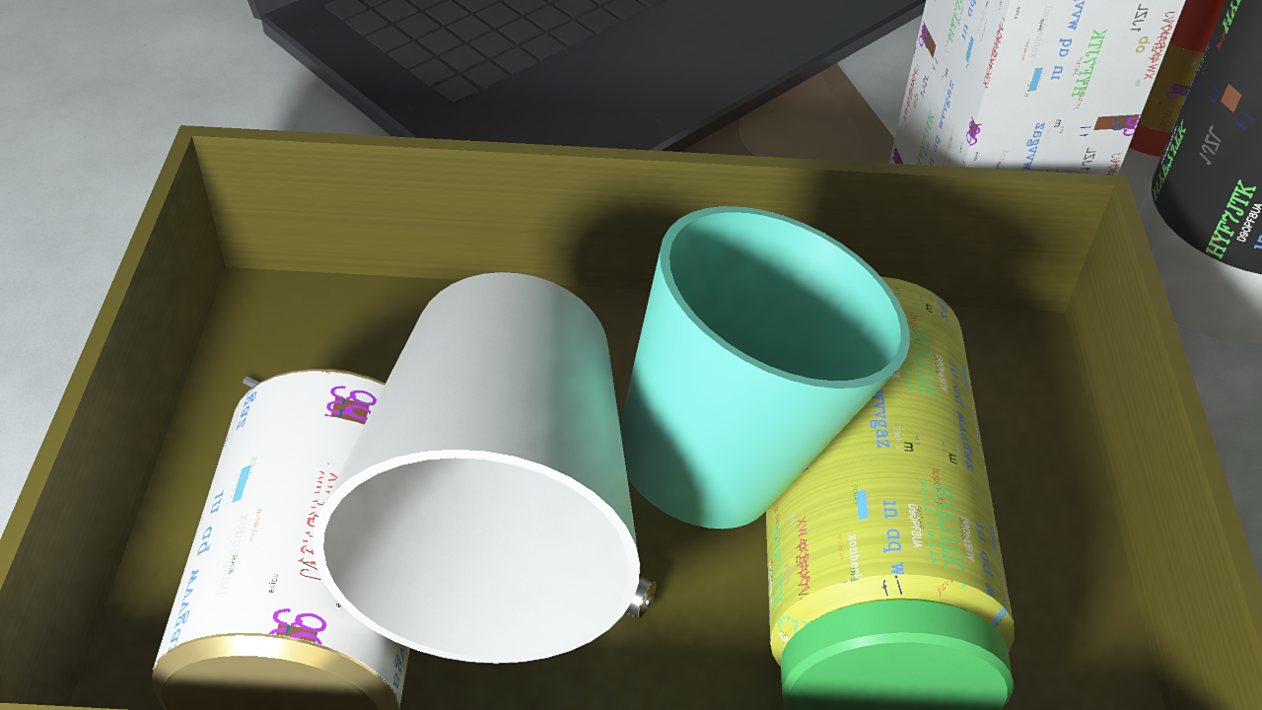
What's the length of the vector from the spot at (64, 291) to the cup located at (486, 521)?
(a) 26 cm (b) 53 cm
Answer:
a
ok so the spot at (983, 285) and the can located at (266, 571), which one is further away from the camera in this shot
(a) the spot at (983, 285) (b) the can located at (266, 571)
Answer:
a
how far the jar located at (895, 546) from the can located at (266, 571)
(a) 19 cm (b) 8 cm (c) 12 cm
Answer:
a
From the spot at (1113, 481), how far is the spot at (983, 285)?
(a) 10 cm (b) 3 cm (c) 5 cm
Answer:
a
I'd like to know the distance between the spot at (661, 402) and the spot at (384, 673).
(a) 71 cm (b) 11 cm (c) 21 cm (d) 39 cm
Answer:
b
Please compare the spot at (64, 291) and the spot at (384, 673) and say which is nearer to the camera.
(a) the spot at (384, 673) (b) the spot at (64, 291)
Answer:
a
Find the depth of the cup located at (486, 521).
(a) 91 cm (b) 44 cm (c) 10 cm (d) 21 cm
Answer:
b
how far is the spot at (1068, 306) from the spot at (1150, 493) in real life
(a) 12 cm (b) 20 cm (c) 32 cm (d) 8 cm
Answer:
a
